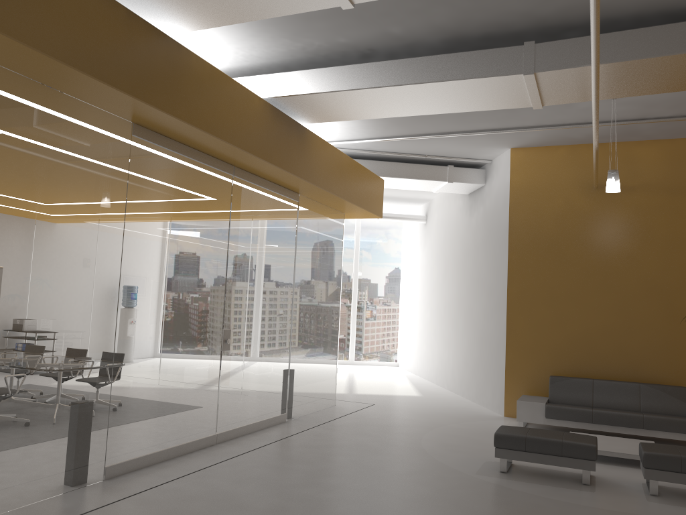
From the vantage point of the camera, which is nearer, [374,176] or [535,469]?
[535,469]

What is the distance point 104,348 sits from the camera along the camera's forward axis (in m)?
5.30

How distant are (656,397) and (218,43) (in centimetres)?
761

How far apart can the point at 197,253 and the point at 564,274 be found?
19.8 ft

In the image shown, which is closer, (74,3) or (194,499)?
(74,3)

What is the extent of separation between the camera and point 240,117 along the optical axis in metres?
6.38

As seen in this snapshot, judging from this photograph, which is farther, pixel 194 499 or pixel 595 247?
pixel 595 247

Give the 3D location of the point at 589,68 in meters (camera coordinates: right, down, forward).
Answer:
(2.35, -1.80, 5.67)

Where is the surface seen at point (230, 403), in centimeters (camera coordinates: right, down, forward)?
(-135, 176, 717)

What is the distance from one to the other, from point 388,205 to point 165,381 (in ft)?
35.8

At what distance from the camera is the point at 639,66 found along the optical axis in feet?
18.4

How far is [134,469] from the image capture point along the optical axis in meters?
5.68

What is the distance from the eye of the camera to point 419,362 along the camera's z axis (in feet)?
50.5

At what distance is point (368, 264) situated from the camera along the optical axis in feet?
58.7

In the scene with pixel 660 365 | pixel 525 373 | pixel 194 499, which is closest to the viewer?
pixel 194 499

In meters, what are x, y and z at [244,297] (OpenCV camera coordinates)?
(-1.23, 0.50, 7.43)

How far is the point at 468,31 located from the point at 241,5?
2.40 metres

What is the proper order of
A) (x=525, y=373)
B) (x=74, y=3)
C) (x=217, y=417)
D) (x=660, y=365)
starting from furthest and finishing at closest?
(x=525, y=373) > (x=660, y=365) > (x=217, y=417) > (x=74, y=3)

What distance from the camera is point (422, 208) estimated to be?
16.0 metres

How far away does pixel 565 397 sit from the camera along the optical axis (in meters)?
8.97

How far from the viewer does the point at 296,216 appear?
869 centimetres

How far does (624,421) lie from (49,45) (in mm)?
8005

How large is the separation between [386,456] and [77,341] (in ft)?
11.6
